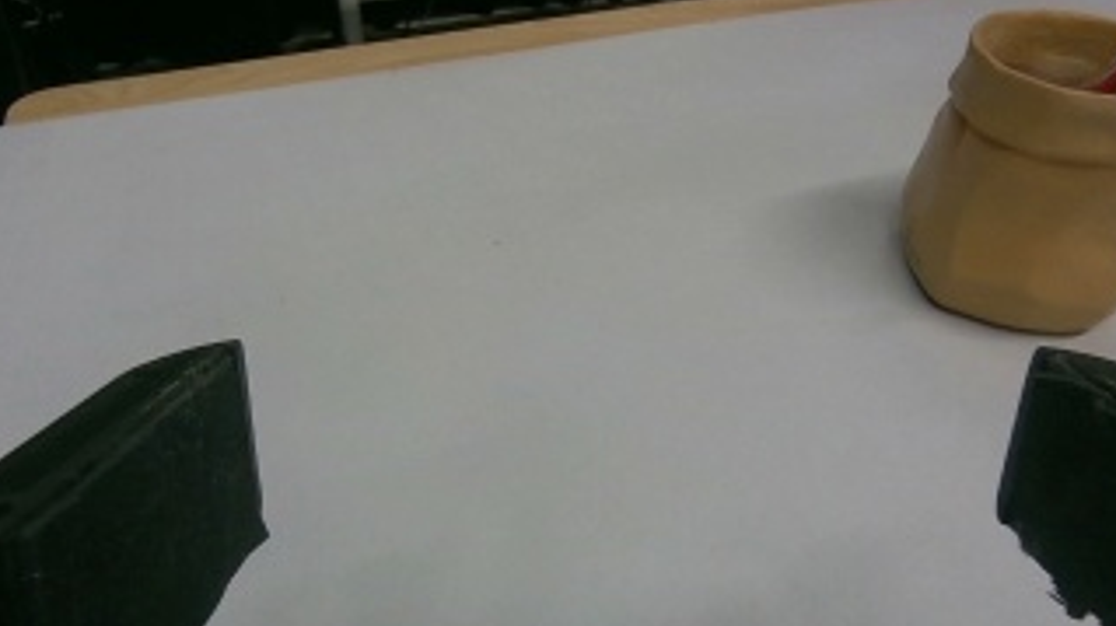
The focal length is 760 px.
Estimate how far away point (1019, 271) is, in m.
0.24
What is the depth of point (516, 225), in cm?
29.9
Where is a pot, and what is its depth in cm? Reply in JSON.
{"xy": [1047, 176], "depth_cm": 21.9}
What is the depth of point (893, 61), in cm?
42.5
